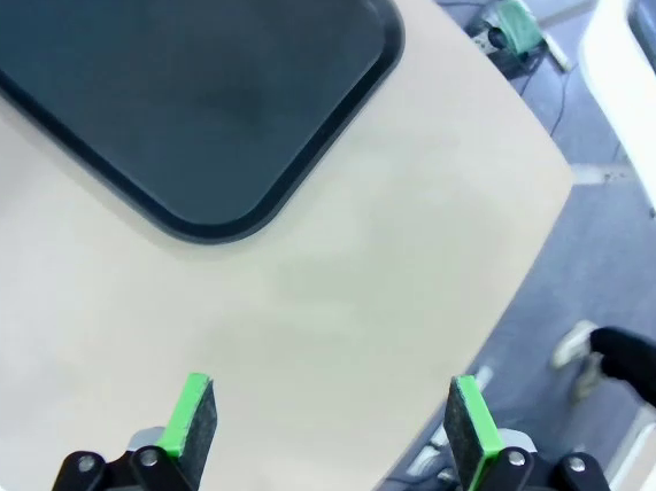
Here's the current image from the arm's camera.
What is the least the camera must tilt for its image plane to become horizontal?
21°
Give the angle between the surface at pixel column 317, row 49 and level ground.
2°
